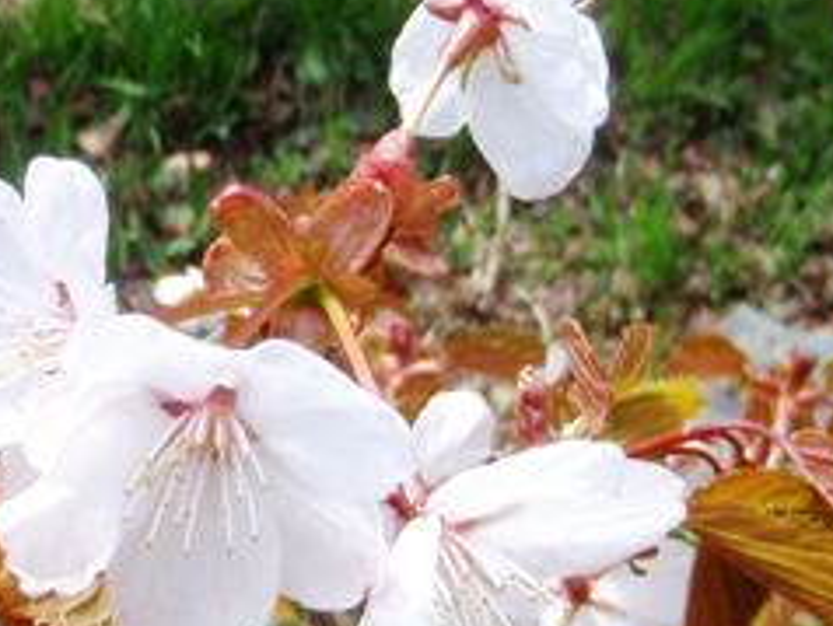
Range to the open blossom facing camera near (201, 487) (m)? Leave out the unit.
0.272
